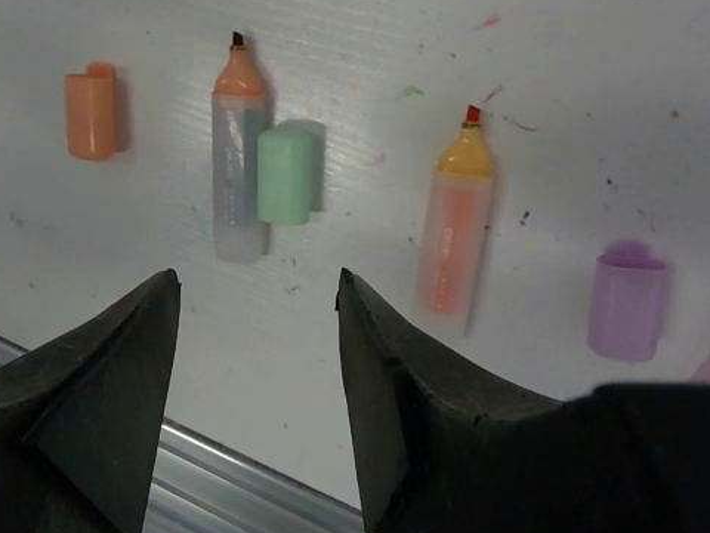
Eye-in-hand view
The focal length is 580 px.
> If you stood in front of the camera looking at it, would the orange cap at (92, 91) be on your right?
yes
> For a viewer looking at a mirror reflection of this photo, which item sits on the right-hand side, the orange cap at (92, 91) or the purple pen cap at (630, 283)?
the orange cap
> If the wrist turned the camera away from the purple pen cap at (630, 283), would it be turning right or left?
left
